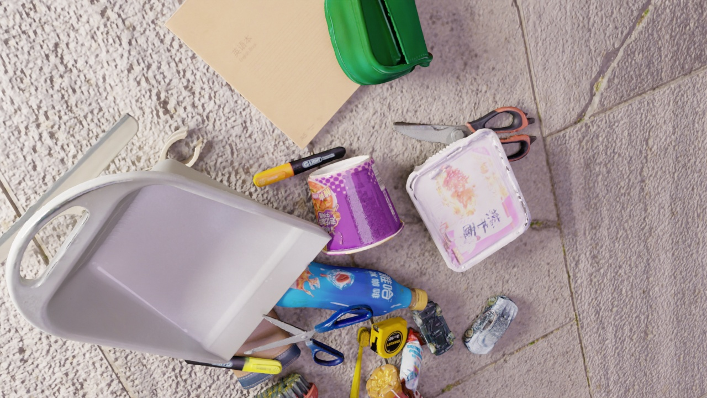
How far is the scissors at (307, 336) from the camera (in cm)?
65.8
